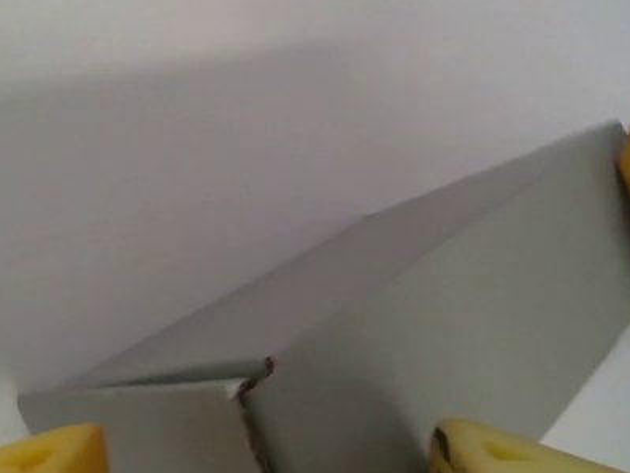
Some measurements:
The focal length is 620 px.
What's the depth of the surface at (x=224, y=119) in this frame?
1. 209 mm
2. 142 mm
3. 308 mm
1.

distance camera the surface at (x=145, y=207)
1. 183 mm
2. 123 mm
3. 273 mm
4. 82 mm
1.

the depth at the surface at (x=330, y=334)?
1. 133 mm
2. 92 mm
2.

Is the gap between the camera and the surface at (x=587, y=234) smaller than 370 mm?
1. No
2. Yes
2.

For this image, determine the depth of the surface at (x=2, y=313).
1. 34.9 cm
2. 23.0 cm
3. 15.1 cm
3.

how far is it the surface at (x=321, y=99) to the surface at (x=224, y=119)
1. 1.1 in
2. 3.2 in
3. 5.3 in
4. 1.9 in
4.

